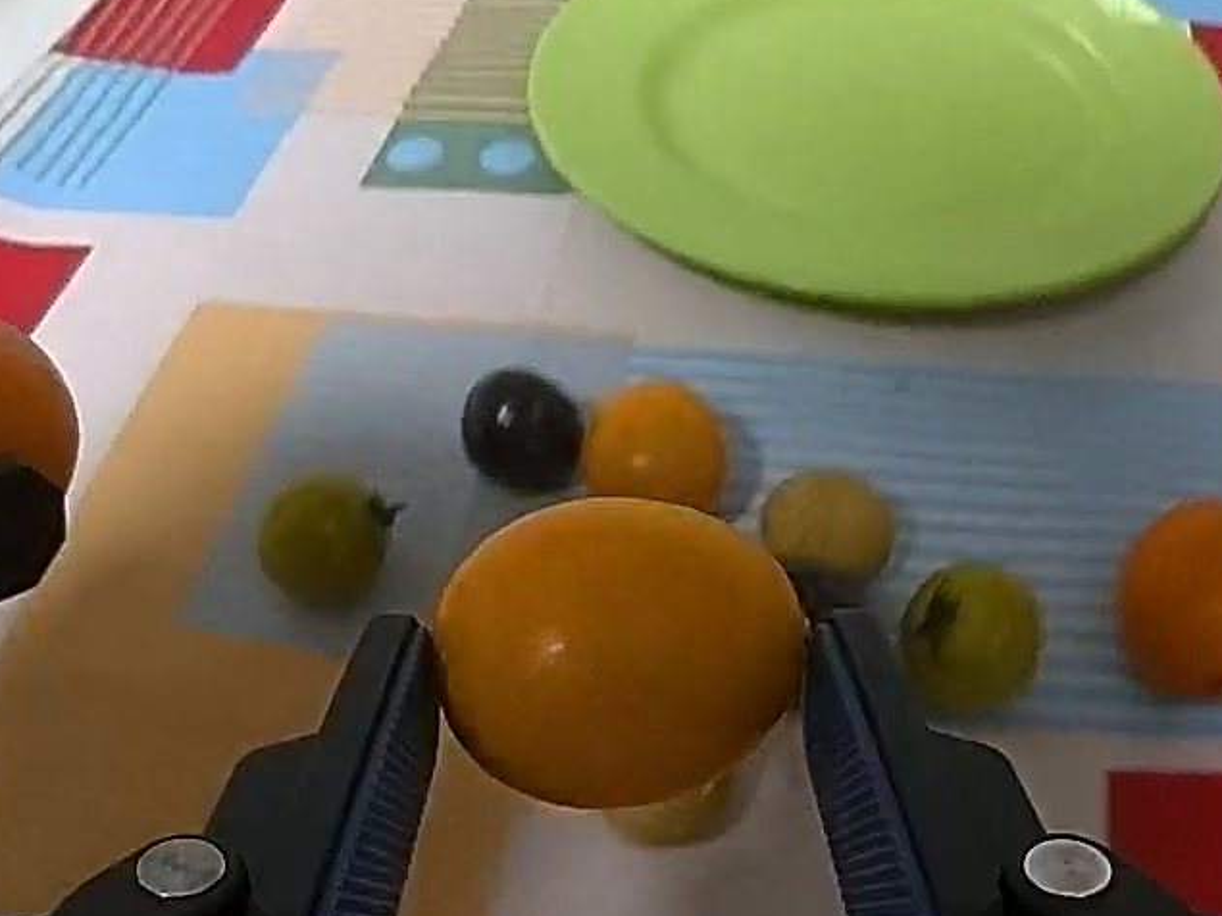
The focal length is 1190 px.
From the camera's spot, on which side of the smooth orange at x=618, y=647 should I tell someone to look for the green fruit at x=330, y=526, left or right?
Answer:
Left.
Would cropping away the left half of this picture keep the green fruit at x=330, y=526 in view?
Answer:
No.
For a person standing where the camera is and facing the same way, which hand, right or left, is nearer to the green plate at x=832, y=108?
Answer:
Right.
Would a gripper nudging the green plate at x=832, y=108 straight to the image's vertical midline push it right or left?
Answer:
Left.
